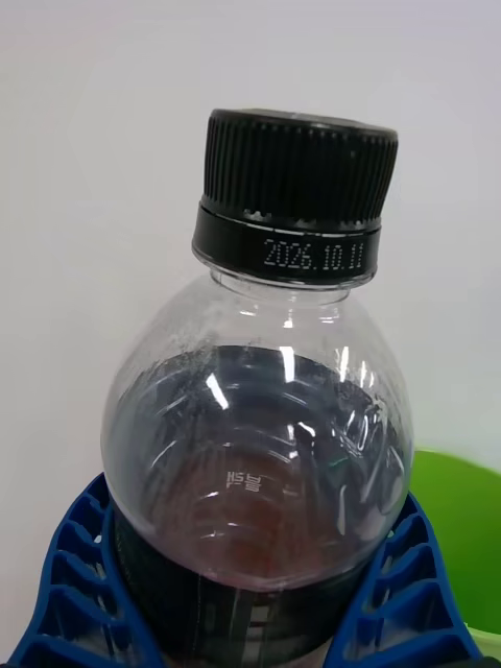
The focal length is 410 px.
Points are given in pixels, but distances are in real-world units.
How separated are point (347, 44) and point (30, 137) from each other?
0.22 metres

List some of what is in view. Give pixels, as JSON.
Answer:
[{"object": "black cap", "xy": [295, 193]}]

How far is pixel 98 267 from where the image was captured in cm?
29.4

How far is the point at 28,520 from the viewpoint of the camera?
33.3cm

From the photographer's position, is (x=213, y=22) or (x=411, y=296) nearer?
(x=213, y=22)

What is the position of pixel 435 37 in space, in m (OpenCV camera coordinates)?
(0.128, -0.206, 0.279)

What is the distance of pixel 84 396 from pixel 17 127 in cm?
19.1

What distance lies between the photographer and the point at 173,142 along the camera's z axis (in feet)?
0.91

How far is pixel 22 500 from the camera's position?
329 mm

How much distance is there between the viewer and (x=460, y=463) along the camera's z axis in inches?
13.22

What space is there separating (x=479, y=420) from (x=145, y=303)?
0.32 meters

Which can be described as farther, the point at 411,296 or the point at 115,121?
the point at 411,296

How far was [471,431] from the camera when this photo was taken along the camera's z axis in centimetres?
38.3

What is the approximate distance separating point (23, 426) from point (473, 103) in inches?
16.28

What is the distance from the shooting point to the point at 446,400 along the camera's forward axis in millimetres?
364

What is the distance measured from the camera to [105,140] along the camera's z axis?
0.27 m

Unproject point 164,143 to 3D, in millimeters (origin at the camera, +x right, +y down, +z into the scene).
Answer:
(-57, -130, 276)
